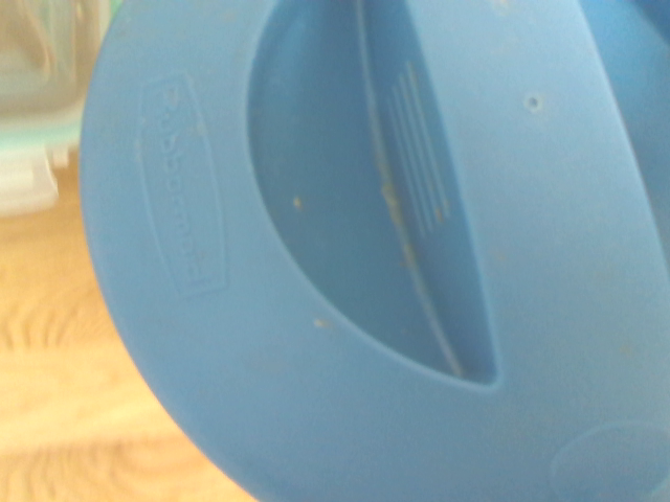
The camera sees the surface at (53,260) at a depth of thirteen inches.
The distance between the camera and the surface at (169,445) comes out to thirteen inches.
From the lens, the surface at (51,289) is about thirteen inches away.
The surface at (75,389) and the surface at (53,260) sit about three inches from each other.
